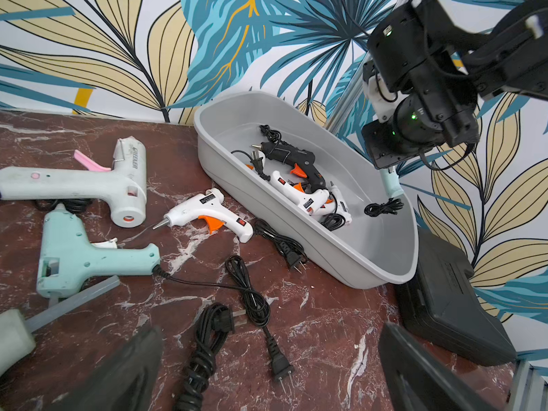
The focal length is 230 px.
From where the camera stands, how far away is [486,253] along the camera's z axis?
53.7cm

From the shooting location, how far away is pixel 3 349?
0.177 metres

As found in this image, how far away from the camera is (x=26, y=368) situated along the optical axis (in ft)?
0.656

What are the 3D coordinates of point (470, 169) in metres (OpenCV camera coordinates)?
(0.455, -0.079, 0.542)

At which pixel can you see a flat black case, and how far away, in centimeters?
(447, 302), 41.1 centimeters

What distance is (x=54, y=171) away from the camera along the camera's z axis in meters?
0.268

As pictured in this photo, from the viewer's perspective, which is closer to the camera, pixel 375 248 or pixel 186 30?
pixel 186 30

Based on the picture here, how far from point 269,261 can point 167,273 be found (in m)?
0.159

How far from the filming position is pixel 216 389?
249mm

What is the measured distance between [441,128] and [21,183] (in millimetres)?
444

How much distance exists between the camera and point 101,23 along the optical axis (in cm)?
35.9

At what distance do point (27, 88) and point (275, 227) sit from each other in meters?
0.461

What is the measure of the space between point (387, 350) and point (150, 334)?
0.303 feet

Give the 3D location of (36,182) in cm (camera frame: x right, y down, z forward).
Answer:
(-26.4, -2.4, 24.9)

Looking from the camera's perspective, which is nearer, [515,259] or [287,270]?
[287,270]

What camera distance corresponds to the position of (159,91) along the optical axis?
473 millimetres

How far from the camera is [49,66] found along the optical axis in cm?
36.3

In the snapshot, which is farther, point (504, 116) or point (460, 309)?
point (504, 116)
